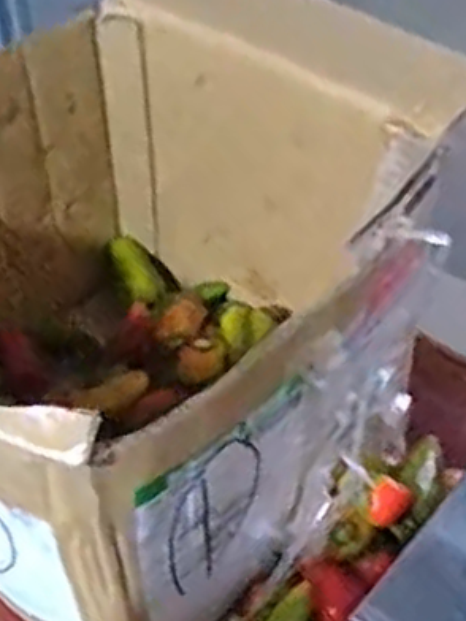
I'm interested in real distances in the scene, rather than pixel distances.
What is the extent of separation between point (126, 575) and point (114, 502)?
0.243 feet

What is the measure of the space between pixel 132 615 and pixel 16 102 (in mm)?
385

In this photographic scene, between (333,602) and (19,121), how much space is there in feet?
1.376

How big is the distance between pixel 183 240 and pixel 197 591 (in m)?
0.395

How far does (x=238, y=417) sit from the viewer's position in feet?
1.754

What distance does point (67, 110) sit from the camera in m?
0.799

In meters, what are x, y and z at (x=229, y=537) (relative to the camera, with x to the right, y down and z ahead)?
(-0.002, 0.141, 0.616)

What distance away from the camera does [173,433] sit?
0.501 meters

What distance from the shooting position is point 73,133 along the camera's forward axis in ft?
2.681

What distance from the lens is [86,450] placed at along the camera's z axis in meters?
0.470

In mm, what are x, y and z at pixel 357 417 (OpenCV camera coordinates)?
(81, 70, 653)

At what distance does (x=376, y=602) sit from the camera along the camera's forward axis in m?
0.579

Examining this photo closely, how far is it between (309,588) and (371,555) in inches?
2.22

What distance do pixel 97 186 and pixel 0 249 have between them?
0.101 metres

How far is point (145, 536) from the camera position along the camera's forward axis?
53.8 centimetres

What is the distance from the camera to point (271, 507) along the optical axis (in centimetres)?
63.5

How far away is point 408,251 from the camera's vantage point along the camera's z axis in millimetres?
613

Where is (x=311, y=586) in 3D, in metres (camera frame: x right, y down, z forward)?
(0.051, 0.178, 0.636)
